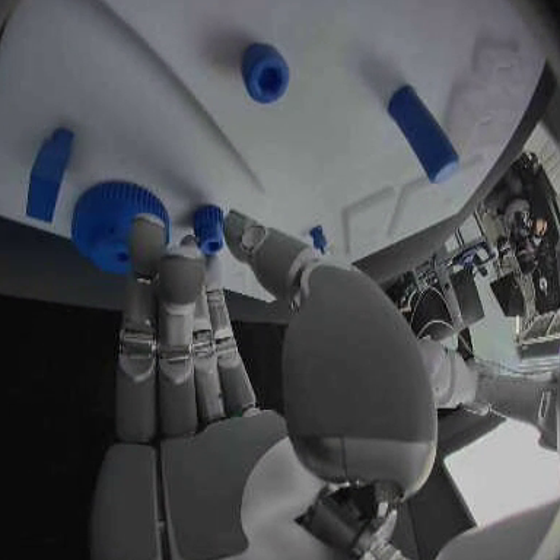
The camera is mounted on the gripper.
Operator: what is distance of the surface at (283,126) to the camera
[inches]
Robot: 3 inches
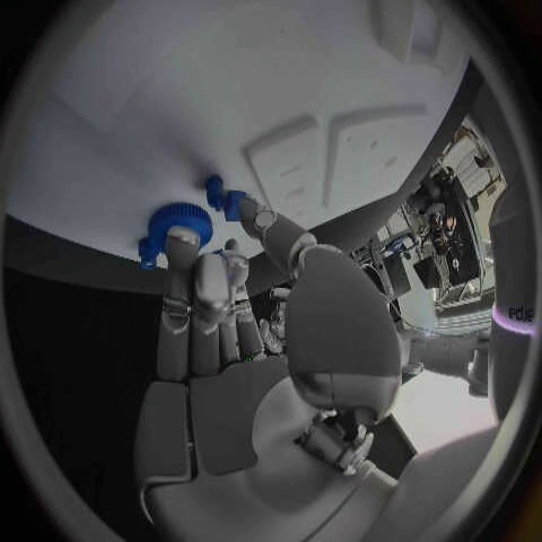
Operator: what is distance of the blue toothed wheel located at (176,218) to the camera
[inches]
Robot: 4 inches
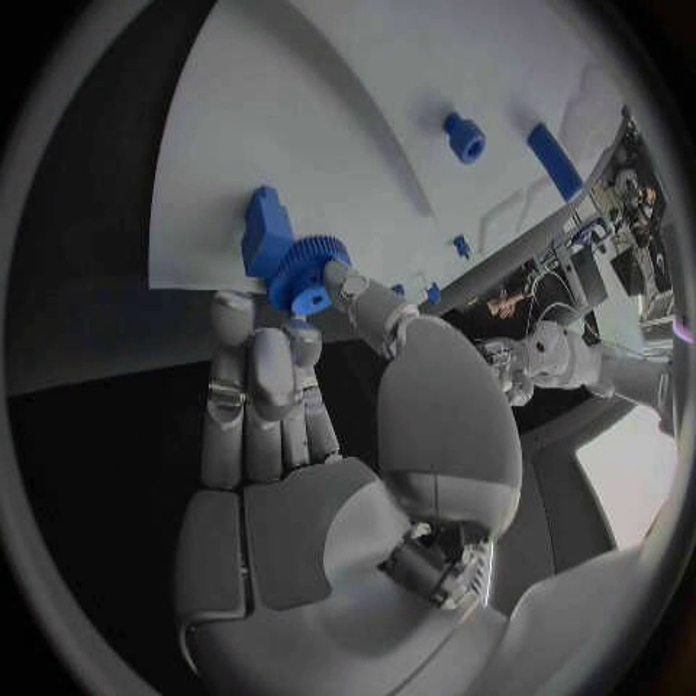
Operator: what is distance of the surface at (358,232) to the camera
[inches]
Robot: 5 inches
